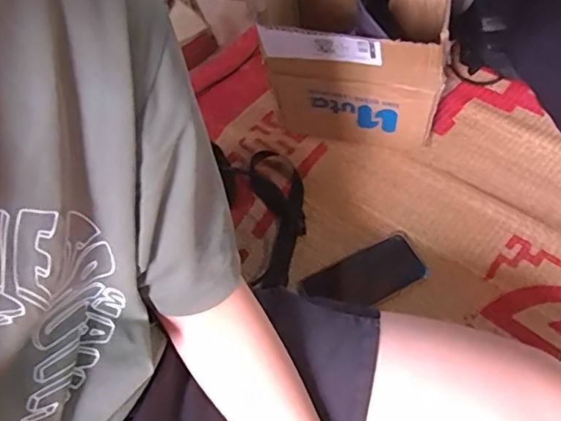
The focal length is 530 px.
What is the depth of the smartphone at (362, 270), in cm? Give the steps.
Edge pixels: (300, 292), (406, 238)
Physical span across the view ≈ 16.1 cm
Span in pixels = √((406 - 300)² + (292 - 238)²) = 119 px
Distance from the camera = focal length · physical span / span in pixels = 530 · 16.1 / 119 = 71.7 cm
